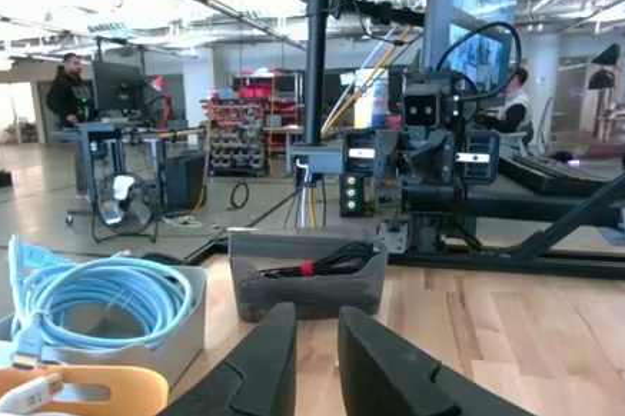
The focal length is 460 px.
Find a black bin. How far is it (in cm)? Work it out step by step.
Pixel: (305, 298)
Edge pixels: (232, 275), (384, 272)
Size in pixels = sqrt((384 - 232)**2 + (275 - 272)**2) = 152 px
True size ~ 17.4 cm
Depth = focal length * true size / size in pixels = 460 * 17.4 / 152 = 52.7 cm
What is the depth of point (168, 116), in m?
4.208
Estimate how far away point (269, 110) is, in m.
4.276
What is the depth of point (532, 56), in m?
3.784
